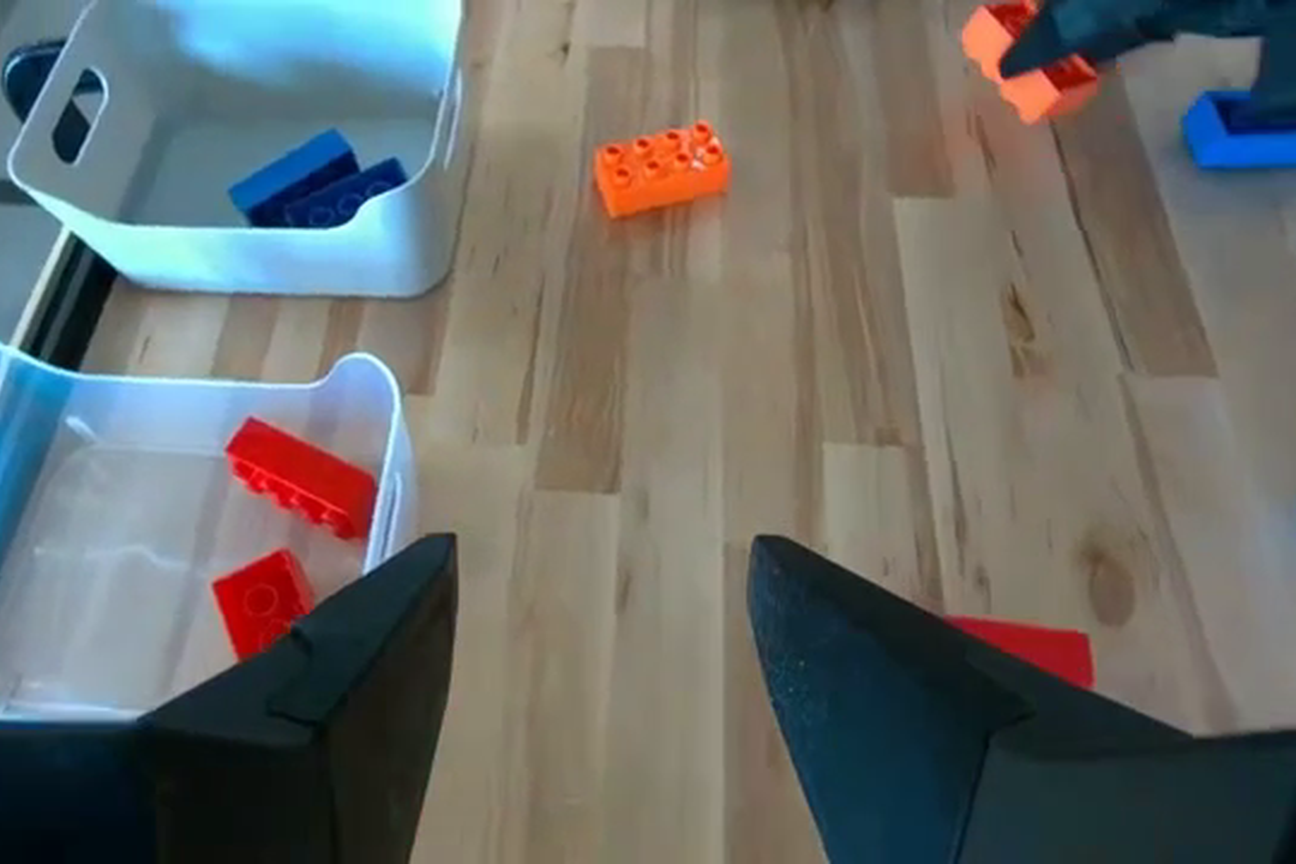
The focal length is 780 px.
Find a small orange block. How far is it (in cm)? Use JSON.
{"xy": [666, 169], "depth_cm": 38.8}
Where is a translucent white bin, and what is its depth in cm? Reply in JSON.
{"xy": [42, 615], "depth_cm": 32.7}
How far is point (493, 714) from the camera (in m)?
0.302
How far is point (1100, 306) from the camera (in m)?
0.359
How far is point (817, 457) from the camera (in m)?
0.337
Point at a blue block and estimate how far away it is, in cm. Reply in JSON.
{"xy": [318, 164], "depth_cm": 38.7}
